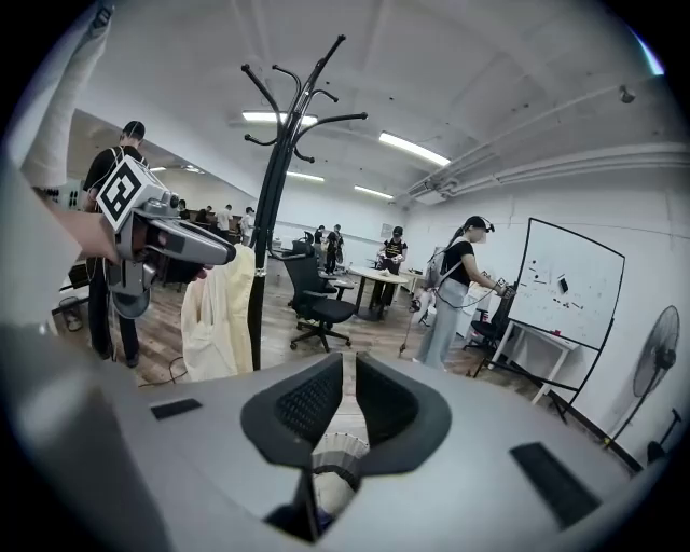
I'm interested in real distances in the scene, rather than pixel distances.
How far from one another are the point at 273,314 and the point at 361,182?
16.227ft

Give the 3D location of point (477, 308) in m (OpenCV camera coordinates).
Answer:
(1.939, 0.511, 2.135)

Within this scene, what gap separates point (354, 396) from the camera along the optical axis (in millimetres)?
1116

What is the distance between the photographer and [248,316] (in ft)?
1.46

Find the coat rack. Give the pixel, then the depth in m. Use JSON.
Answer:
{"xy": [274, 183], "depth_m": 0.389}

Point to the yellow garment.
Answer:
[221,312]

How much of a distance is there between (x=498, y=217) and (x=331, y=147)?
400.0 centimetres

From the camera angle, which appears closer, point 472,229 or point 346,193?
point 472,229

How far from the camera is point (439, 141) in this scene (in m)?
2.46

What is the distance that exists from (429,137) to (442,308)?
3.30 m

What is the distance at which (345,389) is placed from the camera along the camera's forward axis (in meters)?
1.17

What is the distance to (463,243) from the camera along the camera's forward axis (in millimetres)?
1095

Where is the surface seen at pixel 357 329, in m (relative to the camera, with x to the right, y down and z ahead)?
(0.086, 0.753, 2.227)

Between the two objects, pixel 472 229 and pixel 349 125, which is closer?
pixel 472 229

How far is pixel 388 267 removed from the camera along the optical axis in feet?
10.18

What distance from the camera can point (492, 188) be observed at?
8.066ft

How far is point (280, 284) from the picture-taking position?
3.41m

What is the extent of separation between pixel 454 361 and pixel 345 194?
5.40m

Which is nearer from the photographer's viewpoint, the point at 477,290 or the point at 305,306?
the point at 305,306
